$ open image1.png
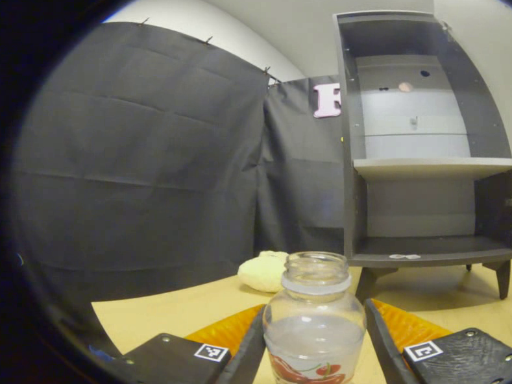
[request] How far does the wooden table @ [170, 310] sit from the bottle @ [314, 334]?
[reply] Around 41.7 cm.
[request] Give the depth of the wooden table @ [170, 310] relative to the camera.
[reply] Around 36.1 cm.
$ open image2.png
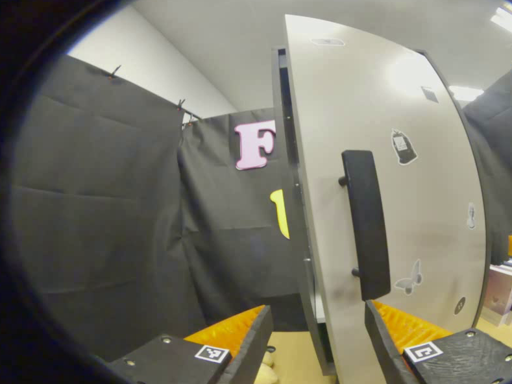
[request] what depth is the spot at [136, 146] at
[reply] Around 91.0 cm.
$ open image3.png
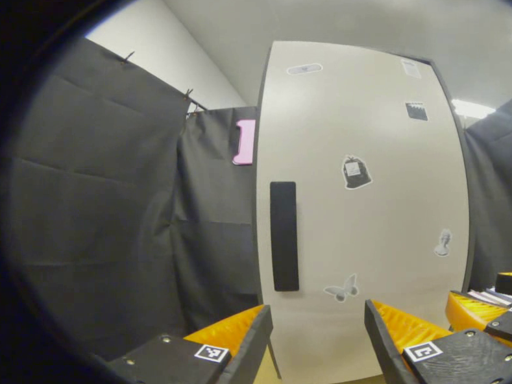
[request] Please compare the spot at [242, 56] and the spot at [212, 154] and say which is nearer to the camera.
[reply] The spot at [212, 154].
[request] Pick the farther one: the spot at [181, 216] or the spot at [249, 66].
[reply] The spot at [249, 66].
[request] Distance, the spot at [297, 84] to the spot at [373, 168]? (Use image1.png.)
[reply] Around 130.6 cm.
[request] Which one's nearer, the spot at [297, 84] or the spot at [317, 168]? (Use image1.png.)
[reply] The spot at [317, 168].
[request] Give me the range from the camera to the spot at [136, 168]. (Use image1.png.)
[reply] Around 79.0 cm.
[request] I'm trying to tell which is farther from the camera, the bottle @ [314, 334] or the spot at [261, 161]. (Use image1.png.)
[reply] The spot at [261, 161].
